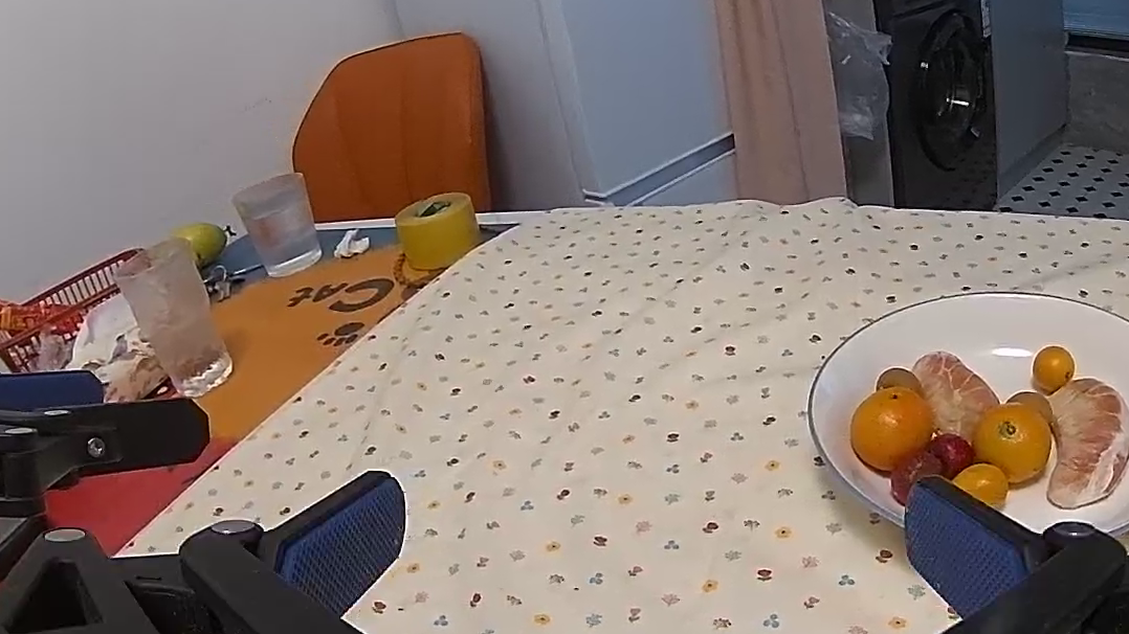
* **farther from lens, the small orange @ (892,422) or the white plate @ (997,332):** The white plate.
* **width of the small orange @ (892,422) in scene:** 1.7 in.
